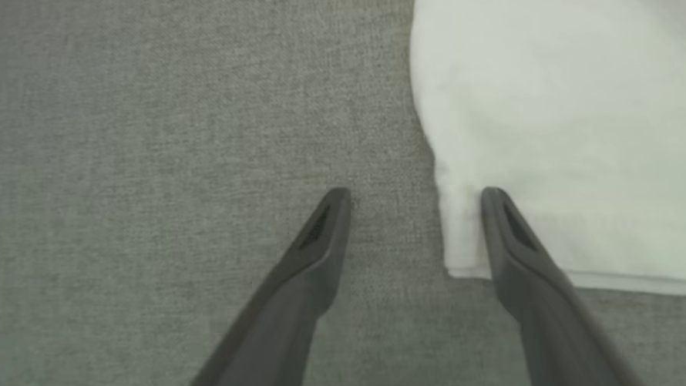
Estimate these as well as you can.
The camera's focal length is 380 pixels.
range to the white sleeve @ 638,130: 8.6 centimeters
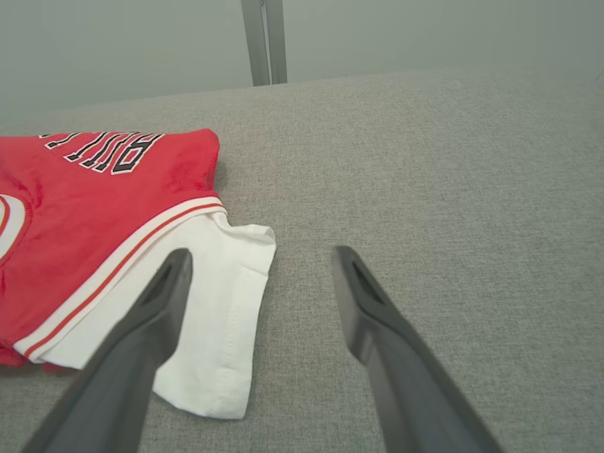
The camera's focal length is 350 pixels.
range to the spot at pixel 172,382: 17.6 centimeters
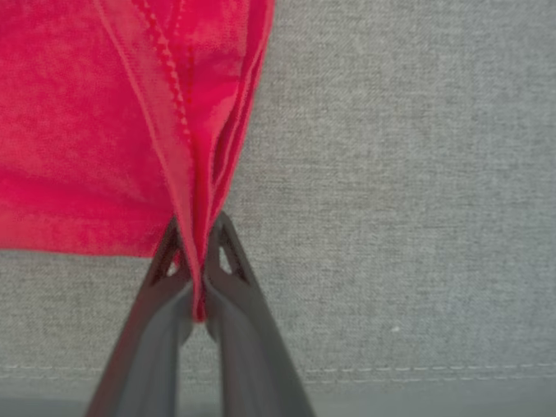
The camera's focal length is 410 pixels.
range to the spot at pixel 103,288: 12.7 centimeters
